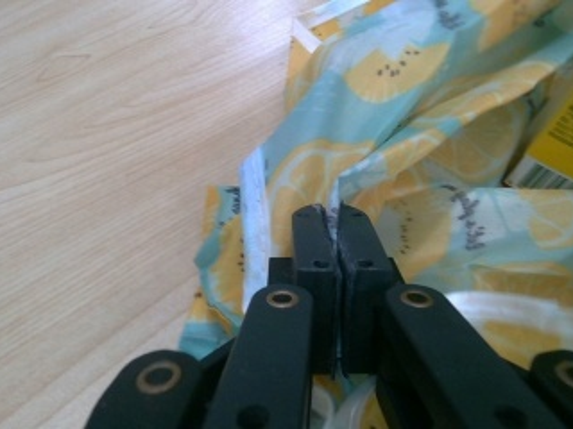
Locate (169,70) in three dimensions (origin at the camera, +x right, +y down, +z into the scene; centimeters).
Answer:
(-6.5, -8.0, 21.4)

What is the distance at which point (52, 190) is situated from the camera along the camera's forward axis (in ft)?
0.590

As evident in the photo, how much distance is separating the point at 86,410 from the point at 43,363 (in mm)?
25

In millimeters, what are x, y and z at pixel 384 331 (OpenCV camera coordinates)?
(18, 22, 73)

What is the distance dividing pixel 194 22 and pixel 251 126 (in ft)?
0.300

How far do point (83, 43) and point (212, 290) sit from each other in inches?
7.19

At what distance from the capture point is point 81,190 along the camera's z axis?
0.179m

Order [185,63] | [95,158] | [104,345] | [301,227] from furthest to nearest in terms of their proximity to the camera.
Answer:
[185,63]
[95,158]
[104,345]
[301,227]

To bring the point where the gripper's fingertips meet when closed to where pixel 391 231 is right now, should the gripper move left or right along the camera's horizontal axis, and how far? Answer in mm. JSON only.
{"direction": "right", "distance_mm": 28}

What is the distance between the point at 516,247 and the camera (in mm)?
128

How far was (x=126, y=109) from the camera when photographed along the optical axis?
0.662ft

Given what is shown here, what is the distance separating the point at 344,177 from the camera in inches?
4.40

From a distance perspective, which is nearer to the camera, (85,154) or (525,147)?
(525,147)

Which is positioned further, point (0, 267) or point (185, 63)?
point (185, 63)

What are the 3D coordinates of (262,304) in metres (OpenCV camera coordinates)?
(-0.004, 0.016, 0.070)

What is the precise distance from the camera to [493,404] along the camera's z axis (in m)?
0.048

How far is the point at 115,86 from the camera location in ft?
0.689

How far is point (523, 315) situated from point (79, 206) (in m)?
0.181

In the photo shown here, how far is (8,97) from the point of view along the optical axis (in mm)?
210

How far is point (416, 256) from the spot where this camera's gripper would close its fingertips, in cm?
4.1

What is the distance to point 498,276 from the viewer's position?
0.130 metres

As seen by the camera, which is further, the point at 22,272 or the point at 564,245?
the point at 22,272

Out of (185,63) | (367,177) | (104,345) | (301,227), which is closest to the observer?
(301,227)

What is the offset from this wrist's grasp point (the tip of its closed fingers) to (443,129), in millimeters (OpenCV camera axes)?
(36, -32, 0)

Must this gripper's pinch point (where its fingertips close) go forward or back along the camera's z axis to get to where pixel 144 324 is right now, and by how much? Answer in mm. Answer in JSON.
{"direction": "forward", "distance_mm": 35}

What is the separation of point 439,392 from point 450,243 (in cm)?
9.0

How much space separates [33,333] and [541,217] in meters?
0.191
